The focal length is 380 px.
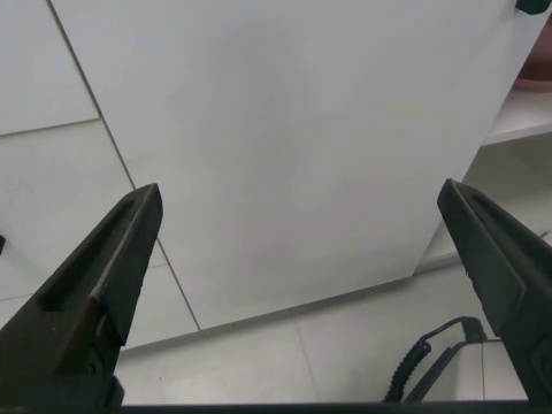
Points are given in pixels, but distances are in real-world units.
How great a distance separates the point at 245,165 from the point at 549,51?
0.47 metres

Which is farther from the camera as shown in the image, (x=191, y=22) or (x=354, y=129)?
(x=354, y=129)

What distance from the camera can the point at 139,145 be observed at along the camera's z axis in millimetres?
328

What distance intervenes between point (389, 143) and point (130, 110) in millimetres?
260

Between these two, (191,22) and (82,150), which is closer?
(191,22)

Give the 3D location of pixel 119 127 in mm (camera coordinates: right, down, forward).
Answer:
(-127, -64, 308)

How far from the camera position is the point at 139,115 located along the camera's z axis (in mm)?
306

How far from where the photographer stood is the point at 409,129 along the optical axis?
0.40 meters

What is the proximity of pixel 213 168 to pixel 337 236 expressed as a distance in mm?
231

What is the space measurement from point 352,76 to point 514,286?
0.892ft

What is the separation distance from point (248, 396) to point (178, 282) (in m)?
0.30

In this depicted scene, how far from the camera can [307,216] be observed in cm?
47.8

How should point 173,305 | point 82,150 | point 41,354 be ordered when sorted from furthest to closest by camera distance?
point 173,305 > point 82,150 > point 41,354

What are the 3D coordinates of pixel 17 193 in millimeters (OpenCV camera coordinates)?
(-229, -12, 335)

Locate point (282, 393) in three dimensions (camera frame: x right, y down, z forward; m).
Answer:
(0.010, 0.339, 0.684)

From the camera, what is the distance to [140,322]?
1.926ft

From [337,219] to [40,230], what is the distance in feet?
1.11

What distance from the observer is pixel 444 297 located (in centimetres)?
80.0

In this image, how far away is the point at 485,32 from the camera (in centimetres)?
33.2

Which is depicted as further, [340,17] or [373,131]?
[373,131]

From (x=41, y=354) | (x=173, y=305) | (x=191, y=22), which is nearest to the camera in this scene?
(x=41, y=354)

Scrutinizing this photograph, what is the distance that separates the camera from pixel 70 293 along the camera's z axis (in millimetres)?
84

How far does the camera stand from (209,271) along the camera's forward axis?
1.703 feet
